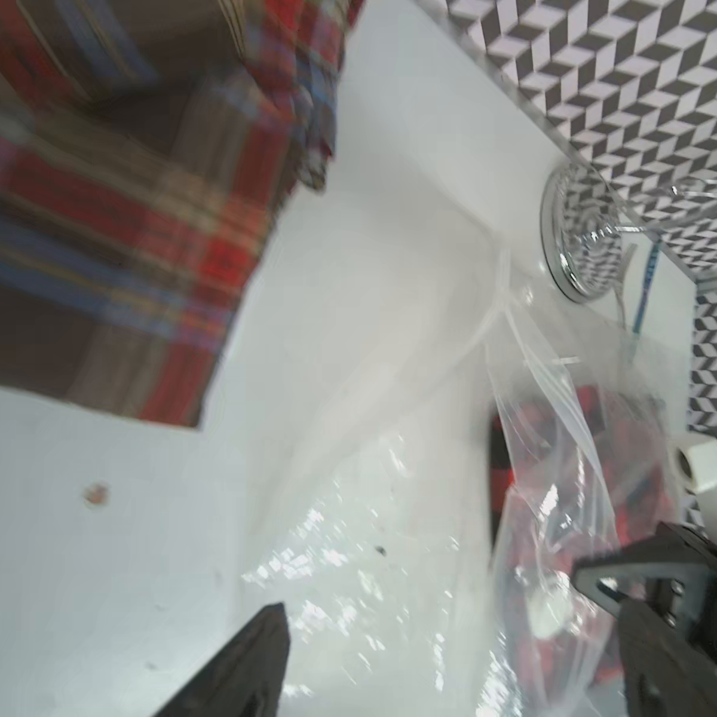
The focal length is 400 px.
Is the bag located at 384,559 located on the left relative to the gripper in this image? Return a boolean.

True

How far is the orange plaid shirt located at 42,217 from the fingertips, broken down into sideways, up-down and forward-back? Report lengths in cm.

17 centimeters to the left, 6 centimeters up and 13 centimeters forward.

please estimate depth for the bag located at 384,559
Report lengths in cm.

32 centimeters.

